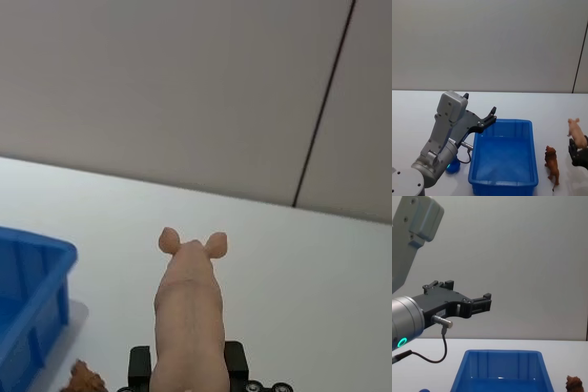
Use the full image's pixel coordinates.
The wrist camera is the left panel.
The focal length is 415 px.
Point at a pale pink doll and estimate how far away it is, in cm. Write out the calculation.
Position in the image: (187, 316)
Endpoints: (155, 332), (224, 336)
Apparent size = √((224 − 155)² + (336 − 332)²) = 69 px
Actual size ≈ 2.7 cm
Depth = focal length × actual size / apparent size = 415 × 2.7 / 69 = 16.2 cm
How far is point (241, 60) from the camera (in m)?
0.471
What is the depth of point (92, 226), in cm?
47.7
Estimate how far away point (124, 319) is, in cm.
36.8
